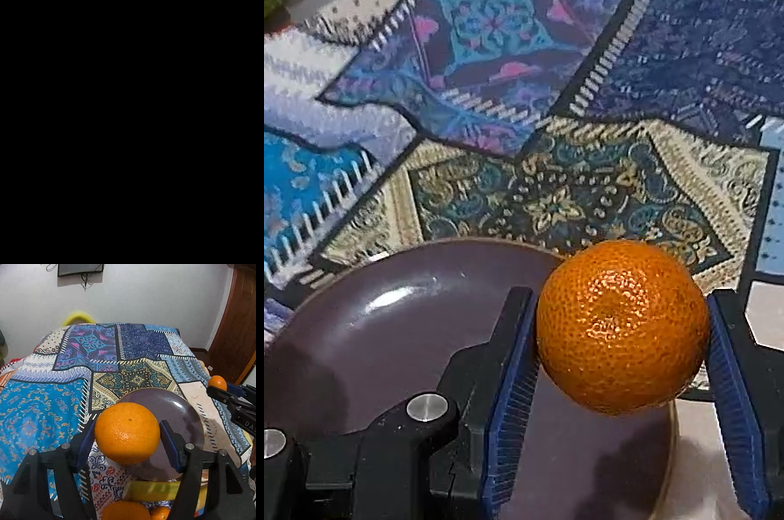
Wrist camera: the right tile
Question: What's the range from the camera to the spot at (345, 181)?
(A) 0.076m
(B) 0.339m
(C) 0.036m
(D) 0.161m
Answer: (B)

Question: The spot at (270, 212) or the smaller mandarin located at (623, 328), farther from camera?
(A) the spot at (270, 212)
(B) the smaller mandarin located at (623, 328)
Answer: (A)

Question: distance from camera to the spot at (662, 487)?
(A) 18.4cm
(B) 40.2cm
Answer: (A)

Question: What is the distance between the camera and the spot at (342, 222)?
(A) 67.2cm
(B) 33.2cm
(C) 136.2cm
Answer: (B)

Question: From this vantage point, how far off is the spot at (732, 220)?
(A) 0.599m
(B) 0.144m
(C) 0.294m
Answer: (C)

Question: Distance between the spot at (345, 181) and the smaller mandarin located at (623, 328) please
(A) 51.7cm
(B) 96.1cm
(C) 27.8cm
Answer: (C)

